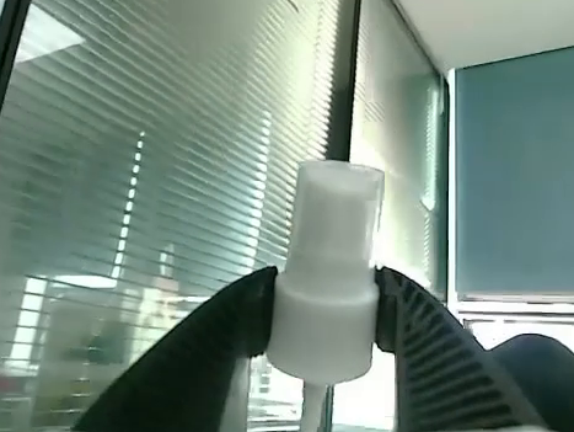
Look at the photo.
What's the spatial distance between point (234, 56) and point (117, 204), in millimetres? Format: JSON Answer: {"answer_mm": 392}
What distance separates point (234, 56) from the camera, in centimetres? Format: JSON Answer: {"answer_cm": 108.5}
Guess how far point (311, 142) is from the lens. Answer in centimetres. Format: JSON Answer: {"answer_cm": 128.0}
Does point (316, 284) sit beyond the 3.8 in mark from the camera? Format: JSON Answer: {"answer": true}
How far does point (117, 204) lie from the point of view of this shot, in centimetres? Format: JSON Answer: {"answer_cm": 87.7}
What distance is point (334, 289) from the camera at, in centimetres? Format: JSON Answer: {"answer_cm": 12.5}
